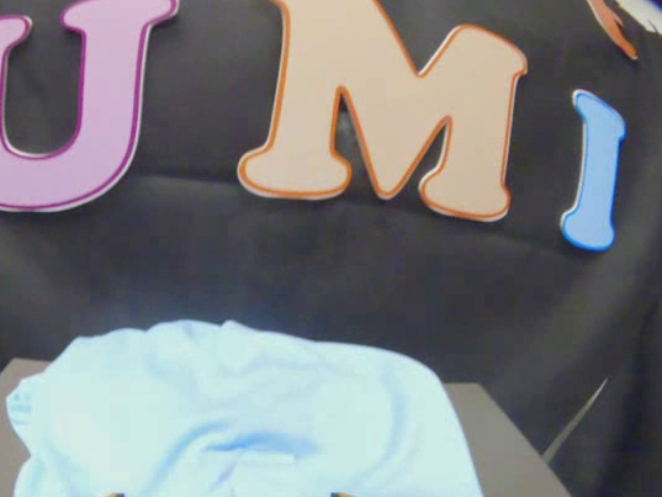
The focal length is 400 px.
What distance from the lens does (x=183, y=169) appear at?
0.371 metres

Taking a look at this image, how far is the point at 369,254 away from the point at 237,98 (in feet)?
0.735

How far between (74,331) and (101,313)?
1.85 inches

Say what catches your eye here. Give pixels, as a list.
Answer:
- light blue shirt [228, 435]

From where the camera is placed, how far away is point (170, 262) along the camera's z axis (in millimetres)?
396

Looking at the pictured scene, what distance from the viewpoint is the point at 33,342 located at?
38.0cm

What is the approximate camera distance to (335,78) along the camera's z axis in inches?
14.26

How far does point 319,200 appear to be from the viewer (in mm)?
403

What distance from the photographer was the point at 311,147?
14.95 inches

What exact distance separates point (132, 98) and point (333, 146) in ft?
0.653

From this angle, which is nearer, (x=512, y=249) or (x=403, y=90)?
(x=403, y=90)

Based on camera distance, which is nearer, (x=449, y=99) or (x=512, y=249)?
(x=449, y=99)

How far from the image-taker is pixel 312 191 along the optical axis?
396mm

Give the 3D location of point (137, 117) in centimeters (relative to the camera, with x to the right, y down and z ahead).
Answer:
(-17.4, -15.7, 34.5)

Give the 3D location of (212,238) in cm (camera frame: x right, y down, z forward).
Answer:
(-11.7, -1.4, 39.6)

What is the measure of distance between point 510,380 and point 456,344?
0.142 m

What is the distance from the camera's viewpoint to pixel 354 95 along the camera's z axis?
0.370 m
